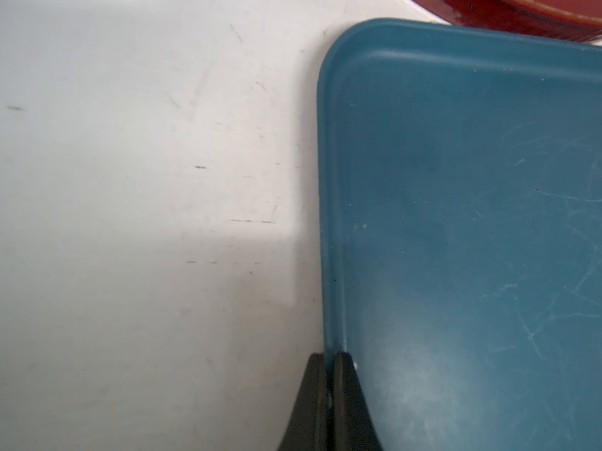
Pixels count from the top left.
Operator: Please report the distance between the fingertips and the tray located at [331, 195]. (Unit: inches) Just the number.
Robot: 2.4
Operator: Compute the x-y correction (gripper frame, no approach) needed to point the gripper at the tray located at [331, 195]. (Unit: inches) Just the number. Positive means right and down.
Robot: -0.1, -2.0
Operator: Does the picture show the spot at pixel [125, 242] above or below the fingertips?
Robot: above
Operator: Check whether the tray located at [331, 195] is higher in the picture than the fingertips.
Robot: yes
